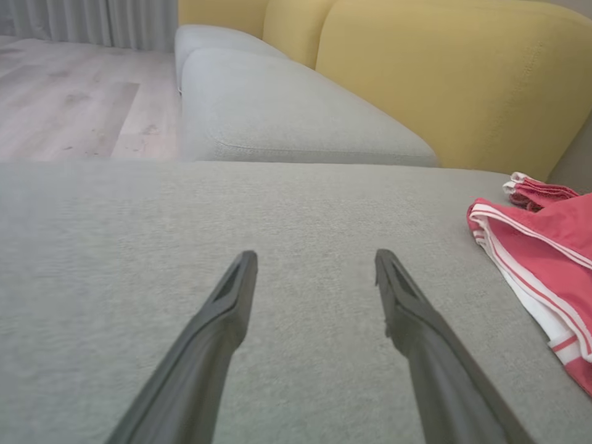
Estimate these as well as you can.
Prompt: For this image, determine the depth of the surface at 529,164. Round it. Reply in plain English.
Response: Roughly 70 centimeters.

Prompt: For this image, determine the depth of the surface at 553,288. Round it. Reply in plain English.
Response: Roughly 23 centimeters.

Prompt: For this image, determine the depth of the surface at 258,411. Round it. Reply in plain English.
Response: Roughly 14 centimeters.

Prompt: For this image, determine the depth of the surface at 267,361. Round it. Reply in plain English.
Response: Roughly 16 centimeters.

